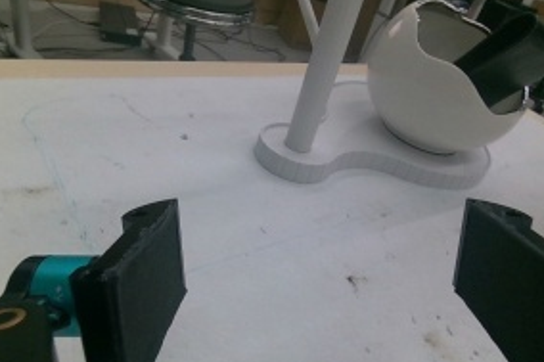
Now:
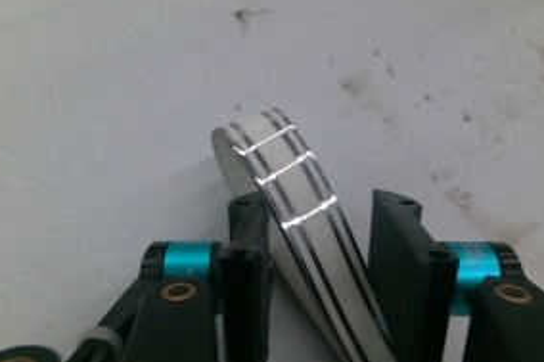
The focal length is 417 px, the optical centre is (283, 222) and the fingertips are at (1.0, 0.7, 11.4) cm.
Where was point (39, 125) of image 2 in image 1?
[239, 349]
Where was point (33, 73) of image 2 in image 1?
[226, 307]
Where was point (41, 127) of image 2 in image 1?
[241, 351]
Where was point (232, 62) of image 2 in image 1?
[355, 314]
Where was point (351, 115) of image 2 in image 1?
out of view
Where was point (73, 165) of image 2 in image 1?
out of view
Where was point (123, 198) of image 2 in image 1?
out of view
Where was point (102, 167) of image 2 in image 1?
out of view
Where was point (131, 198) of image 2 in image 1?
out of view
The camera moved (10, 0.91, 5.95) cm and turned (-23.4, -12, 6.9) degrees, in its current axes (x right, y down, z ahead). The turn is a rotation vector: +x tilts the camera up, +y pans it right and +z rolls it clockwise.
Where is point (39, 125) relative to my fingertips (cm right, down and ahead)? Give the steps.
Same point in image 1: (239, 349)
Lens distortion: small
Corrected for the turn = (239, 349) rotated by (23.4, 12, -6.9) degrees = (333, 174)
Parallax in x = 333 − 39 = 294 px
Pixels from centre = 333 − 283 = 50 px
Depth = (focal length × move right − pixels from centre × move ahead) / parallax = (417 × 10 − 50 × 5.95) / 294 = (4170 − 297.5) / 294 = 3872.5 / 294 = 13.2 cm
Right of the camera = (x − centre x) × depth / focal length = (39 − 283) × 13.2 / 417 = -7.7 cm
Down from the camera = (y − centre y) × depth / focal length = (125 − 222) × 13.2 / 417 = -3.1 cm
Offset = (right, down, depth) − fingertips = (-7.7, -3.1, 13.2) − (1.0, 0.7, 11.4) = (-8.7, -3.8, 1.8) cm
Would the fingertips close on that exact spot? no
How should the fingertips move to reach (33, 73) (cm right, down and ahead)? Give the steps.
Same point in image 1: (226, 307)
Lens distortion: small
Corrected for the turn = (226, 307) rotated by (23.4, 12, -6.9) degrees = (315, 135)
Parallax in x = 315 − 33 = 282 px
Pixels from centre = 315 − 283 = 32 px
Depth = (focal length × move right − pixels from centre × move ahead) / parallax = (417 × 10 − 32 × 5.95) / 282 = (4170 − 190.4) / 282 = 3979.6 / 282 = 14.1 cm
Right of the camera ≈ -8.6 cm
Down from the camera ≈ -5.1 cm
Offset = (right, down, depth) − fingertips = (-8.6, -5.1, 14.1) − (1.0, 0.7, 11.4) = (-9.6, -5.8, 2.7) cm
Would the fingertips close on that exact spot? no
